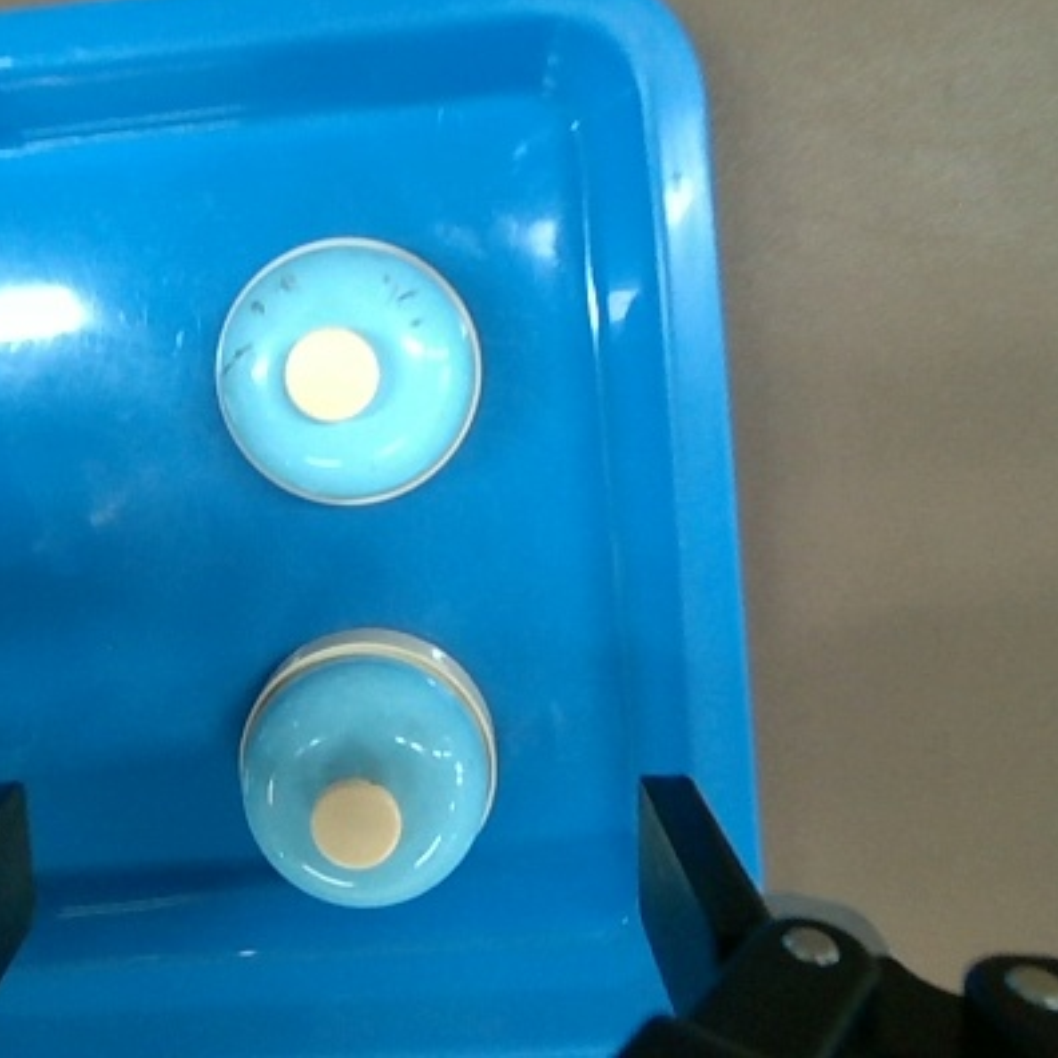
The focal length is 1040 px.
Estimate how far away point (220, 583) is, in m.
0.267
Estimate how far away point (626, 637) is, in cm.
25.7
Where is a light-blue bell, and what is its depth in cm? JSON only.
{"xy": [367, 784], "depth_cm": 22.5}
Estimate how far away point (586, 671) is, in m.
0.261
